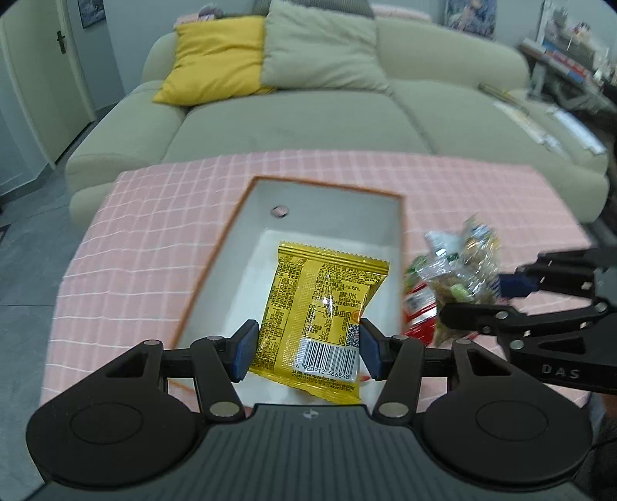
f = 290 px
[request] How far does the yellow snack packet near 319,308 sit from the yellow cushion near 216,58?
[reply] About 100.0 cm
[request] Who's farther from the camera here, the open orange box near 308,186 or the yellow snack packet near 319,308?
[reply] The open orange box
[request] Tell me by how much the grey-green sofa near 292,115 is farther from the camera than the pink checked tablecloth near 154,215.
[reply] About 21.6 cm
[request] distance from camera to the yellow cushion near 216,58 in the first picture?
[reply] About 77.2 cm
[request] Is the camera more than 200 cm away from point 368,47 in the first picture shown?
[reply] No
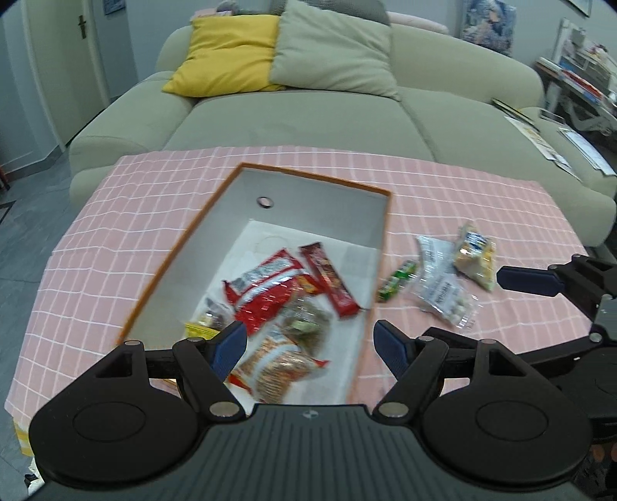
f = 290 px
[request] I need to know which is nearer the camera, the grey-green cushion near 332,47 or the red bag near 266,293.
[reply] The red bag
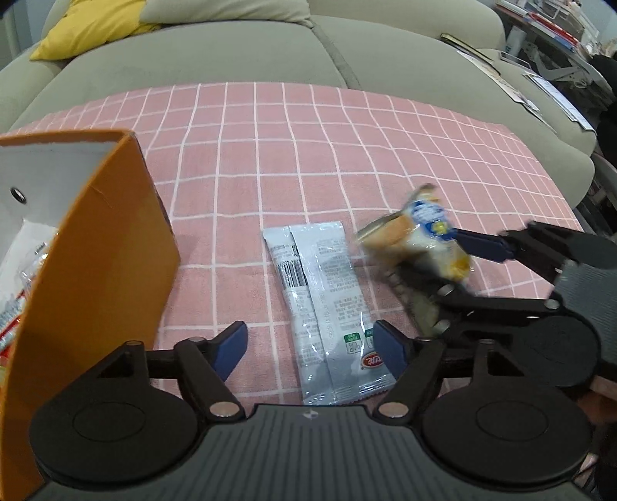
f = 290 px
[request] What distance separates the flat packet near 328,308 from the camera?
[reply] About 18.7 cm
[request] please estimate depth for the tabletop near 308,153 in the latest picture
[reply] About 27.6 cm
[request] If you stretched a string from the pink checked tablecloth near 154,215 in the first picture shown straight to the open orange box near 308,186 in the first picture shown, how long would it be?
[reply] About 32.6 cm
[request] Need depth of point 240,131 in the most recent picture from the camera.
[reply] About 28.2 cm
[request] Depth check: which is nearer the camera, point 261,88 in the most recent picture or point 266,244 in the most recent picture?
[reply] Point 266,244 in the most recent picture
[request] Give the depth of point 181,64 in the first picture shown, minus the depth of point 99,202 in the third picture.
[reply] 68.7 cm
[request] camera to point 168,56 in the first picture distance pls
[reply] About 84.8 cm
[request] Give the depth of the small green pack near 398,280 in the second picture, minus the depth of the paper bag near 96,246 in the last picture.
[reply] 28.1 cm
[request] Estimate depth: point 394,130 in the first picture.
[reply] About 69.4 cm
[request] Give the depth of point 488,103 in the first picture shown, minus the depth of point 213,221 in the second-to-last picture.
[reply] 53.6 cm
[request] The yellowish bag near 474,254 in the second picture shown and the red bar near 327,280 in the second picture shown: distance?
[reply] About 21.7 cm
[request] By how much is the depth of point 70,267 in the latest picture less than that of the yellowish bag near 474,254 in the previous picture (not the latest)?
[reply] 28.7 cm
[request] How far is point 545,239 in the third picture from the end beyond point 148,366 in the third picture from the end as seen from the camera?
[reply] About 39.0 cm
